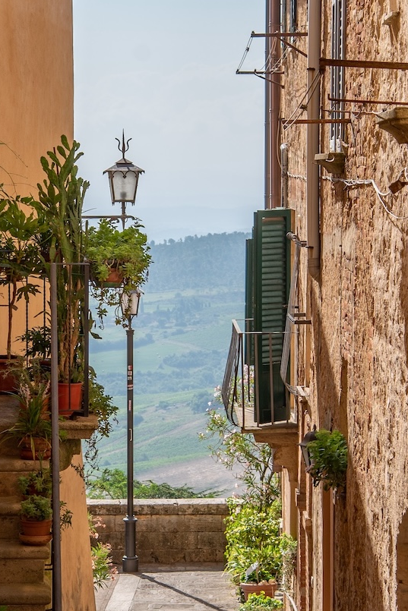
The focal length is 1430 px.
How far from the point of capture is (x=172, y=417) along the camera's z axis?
77102 mm

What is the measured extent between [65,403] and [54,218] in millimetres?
1334

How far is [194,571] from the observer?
1936 cm

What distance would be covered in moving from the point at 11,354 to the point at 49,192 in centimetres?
155

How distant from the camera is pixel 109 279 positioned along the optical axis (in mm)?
10588

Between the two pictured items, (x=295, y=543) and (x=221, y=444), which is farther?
(x=221, y=444)

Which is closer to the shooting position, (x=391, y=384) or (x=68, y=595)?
(x=391, y=384)

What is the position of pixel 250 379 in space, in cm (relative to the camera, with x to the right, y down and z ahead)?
(49, 79, 1532)

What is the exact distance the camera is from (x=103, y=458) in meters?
66.8

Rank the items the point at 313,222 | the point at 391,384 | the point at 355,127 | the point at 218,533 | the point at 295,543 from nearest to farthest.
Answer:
the point at 391,384, the point at 355,127, the point at 313,222, the point at 295,543, the point at 218,533

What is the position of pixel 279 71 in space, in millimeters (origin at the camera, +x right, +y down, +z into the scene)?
(691, -2142, 13262)

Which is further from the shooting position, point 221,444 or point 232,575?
point 221,444

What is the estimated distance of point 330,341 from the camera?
10.8 metres

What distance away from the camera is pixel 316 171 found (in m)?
11.6

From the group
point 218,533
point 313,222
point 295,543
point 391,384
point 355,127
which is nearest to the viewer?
point 391,384

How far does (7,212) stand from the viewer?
10.7 meters

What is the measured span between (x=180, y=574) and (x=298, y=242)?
275 inches

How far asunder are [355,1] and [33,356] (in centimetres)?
364

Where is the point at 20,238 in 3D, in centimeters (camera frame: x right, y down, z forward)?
(-137, -50, 1057)

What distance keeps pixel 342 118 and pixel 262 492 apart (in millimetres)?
8609

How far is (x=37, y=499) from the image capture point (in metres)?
9.30

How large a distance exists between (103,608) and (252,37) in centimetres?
751

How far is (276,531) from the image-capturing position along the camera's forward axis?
17172 mm
